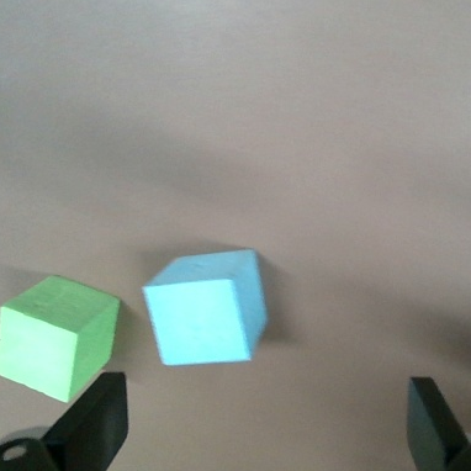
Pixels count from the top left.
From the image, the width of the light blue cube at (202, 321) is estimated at 8.3cm.
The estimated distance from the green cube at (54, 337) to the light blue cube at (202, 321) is 11.1cm.
